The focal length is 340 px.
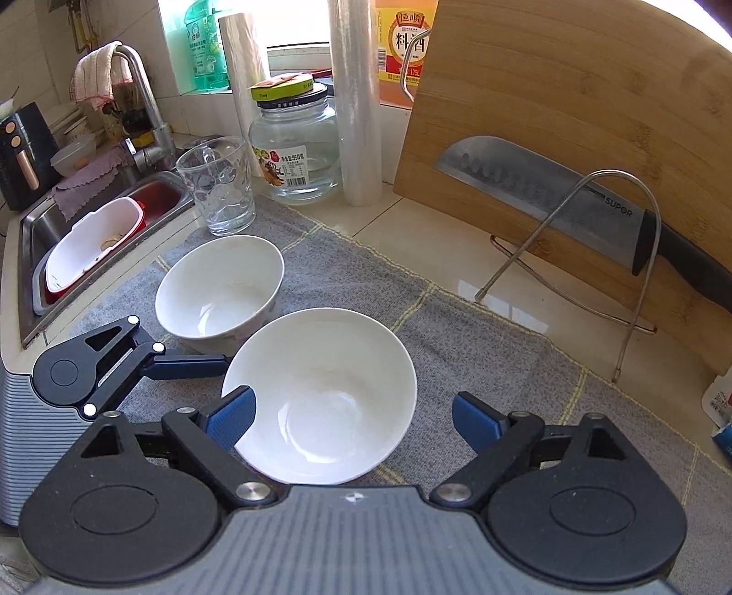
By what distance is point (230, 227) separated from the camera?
1.169 feet

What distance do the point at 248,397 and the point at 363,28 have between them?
313 millimetres

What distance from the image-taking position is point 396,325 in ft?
0.87

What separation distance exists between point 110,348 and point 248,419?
10.7 cm

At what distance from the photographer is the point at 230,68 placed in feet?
1.08

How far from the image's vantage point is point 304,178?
0.37 metres

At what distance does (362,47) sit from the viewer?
0.803 ft

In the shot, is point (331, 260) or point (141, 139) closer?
point (331, 260)

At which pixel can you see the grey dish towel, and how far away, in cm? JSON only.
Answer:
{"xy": [481, 347], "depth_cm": 25.0}

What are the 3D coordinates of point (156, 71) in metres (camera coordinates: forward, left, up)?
(0.558, 0.478, 0.582)

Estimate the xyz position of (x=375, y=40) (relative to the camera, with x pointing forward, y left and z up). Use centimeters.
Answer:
(24.3, -1.9, 25.4)

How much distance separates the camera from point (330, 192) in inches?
15.59

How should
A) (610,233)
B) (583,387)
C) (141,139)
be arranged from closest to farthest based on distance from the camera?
(610,233)
(583,387)
(141,139)

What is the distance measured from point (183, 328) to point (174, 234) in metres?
0.20

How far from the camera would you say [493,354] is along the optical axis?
24.6 cm

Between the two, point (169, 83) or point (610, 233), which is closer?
point (610, 233)

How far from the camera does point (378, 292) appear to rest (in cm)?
28.7

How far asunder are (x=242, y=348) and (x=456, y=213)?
7.81 inches
